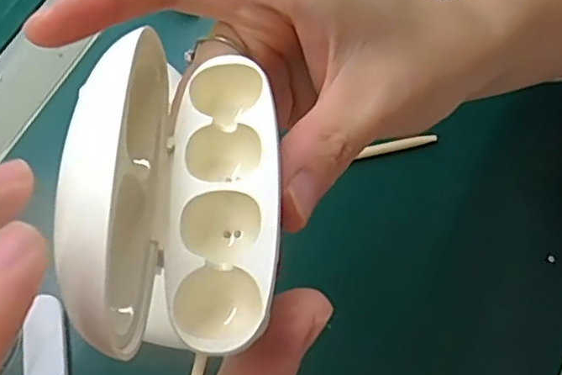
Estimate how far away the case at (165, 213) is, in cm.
12.8
